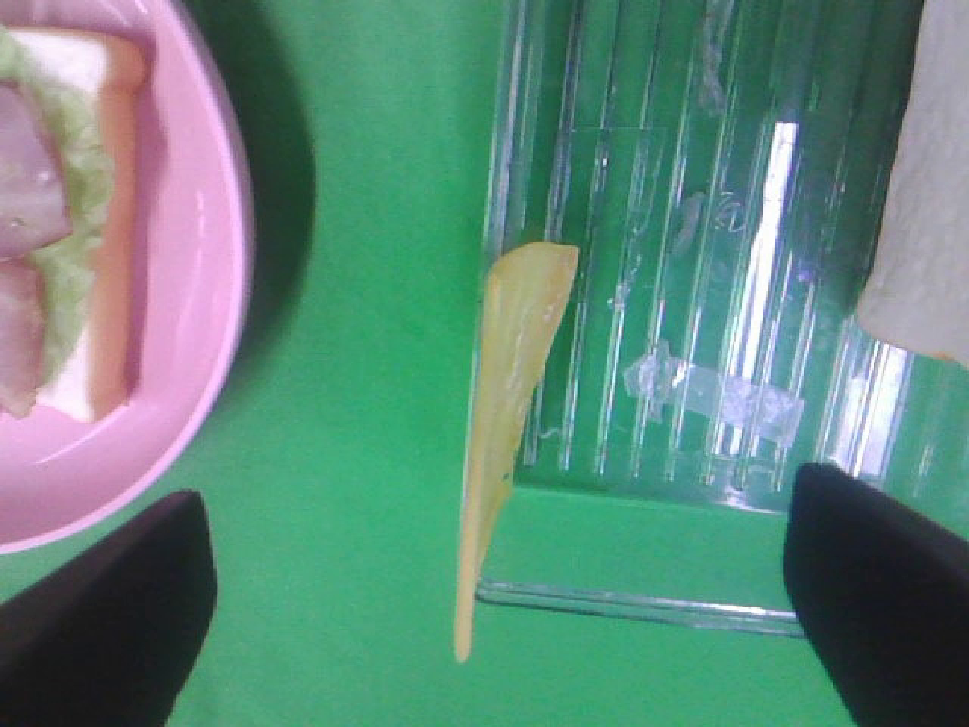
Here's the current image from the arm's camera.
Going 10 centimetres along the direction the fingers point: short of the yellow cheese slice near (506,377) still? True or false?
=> false
